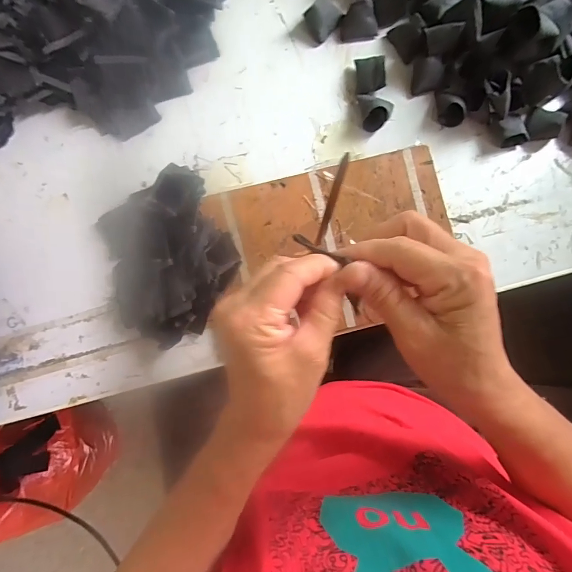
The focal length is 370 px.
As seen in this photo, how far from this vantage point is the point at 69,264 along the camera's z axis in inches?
16.20

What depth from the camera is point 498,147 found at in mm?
420

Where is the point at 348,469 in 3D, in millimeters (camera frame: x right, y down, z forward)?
(50, 145, 288)

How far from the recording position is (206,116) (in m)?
0.422

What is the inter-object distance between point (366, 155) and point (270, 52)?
168 millimetres

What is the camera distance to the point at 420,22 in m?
0.401

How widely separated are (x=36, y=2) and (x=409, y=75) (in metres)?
0.410

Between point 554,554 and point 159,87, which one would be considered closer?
point 554,554

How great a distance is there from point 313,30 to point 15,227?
1.329 feet

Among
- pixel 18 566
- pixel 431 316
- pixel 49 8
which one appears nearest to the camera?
pixel 431 316

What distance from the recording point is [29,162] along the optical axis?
16.50 inches

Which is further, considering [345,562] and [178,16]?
[178,16]

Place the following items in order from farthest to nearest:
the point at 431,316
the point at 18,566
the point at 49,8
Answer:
the point at 18,566
the point at 49,8
the point at 431,316

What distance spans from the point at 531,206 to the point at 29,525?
4.255ft

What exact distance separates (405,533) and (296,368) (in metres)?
0.121

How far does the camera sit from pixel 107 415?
1.119 metres

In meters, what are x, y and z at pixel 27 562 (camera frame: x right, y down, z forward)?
(-0.789, 0.843, 1.115)

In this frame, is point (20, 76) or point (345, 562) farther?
point (20, 76)

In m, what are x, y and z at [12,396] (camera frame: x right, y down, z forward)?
(-0.298, 0.120, 0.399)

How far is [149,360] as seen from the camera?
403 mm

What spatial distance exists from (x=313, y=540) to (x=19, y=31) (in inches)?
21.47

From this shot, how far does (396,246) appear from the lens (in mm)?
190

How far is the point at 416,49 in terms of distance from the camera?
16.13 inches
